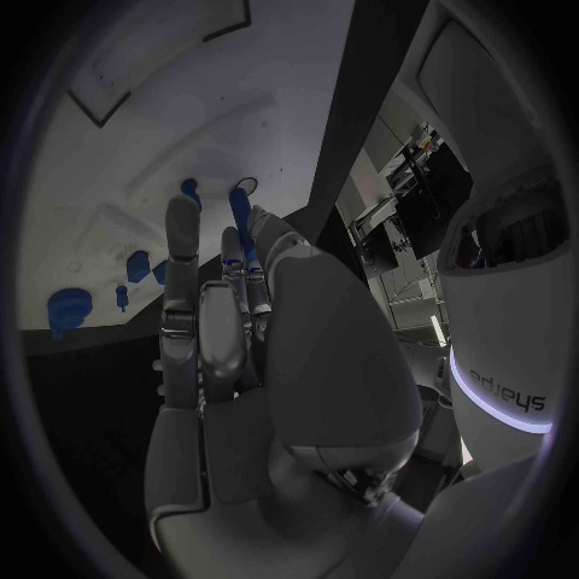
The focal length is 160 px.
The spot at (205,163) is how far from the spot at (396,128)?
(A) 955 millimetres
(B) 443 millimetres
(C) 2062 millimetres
A

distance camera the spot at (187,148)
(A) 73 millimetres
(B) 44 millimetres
A

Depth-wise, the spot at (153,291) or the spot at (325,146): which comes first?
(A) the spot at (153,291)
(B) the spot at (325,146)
B

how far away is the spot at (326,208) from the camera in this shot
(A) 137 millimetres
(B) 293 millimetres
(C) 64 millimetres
B

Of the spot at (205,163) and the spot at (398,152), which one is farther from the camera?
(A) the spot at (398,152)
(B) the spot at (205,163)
A

